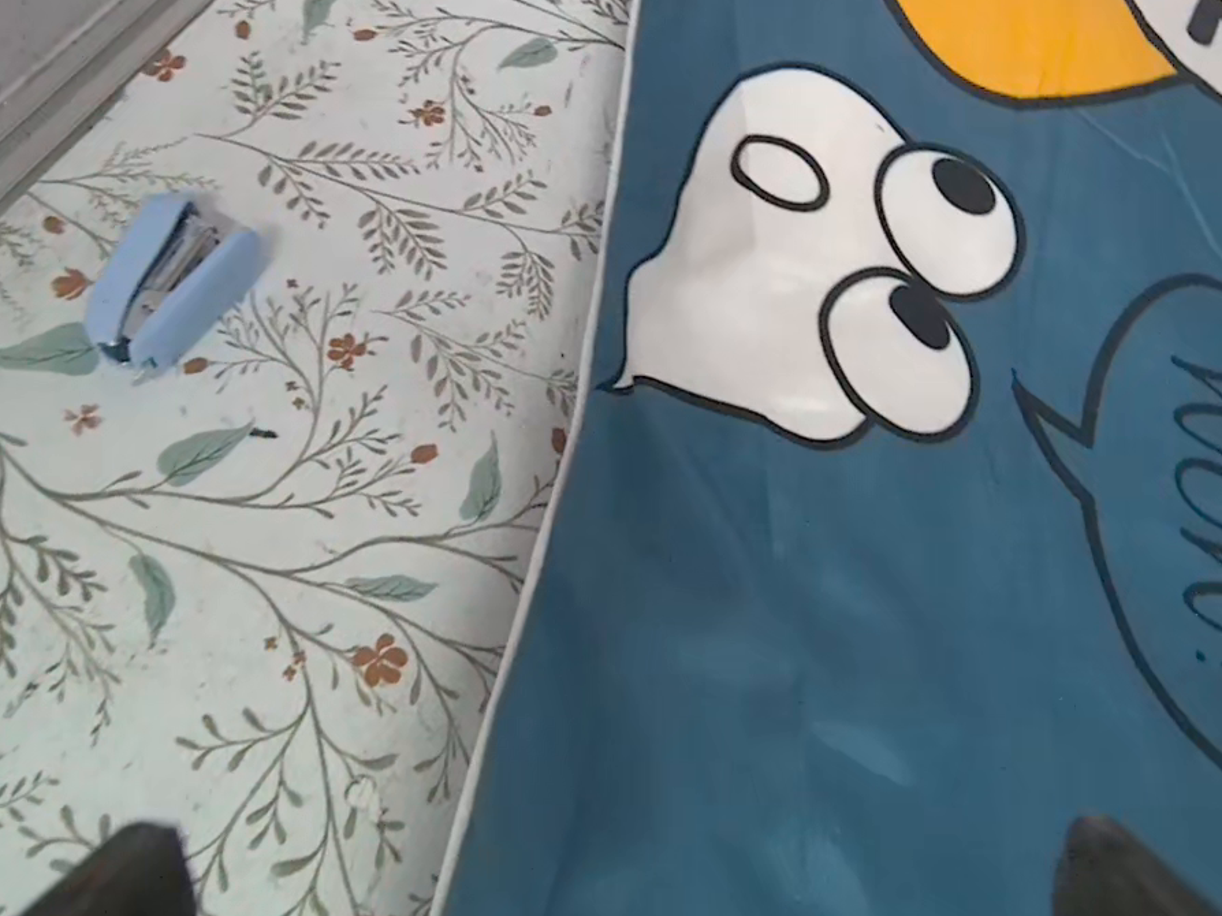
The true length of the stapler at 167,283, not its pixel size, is 62 millimetres.
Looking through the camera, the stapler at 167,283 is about 314 millimetres away.
